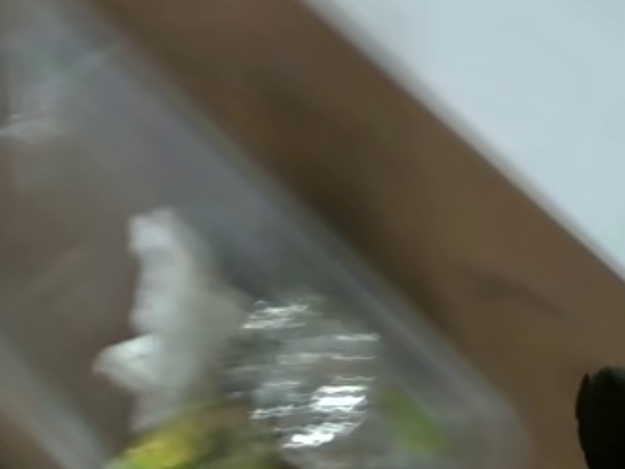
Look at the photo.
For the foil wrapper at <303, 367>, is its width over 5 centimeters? yes
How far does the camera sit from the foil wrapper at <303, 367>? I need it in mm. 300 millimeters
